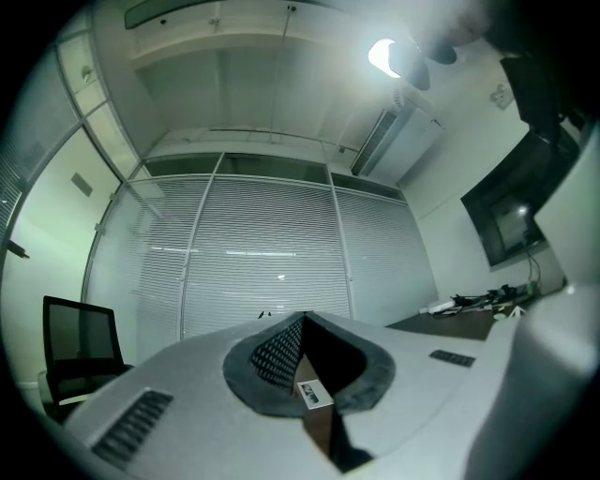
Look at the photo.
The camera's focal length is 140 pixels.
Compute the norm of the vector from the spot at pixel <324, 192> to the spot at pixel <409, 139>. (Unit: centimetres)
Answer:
125.6 cm
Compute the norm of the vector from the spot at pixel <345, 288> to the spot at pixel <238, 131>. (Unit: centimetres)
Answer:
244.4 cm
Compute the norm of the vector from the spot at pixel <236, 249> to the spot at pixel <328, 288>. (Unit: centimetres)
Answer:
78.5 cm
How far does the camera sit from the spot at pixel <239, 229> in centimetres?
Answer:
111.0 cm
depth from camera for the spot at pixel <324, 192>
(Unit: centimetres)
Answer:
150.9 cm
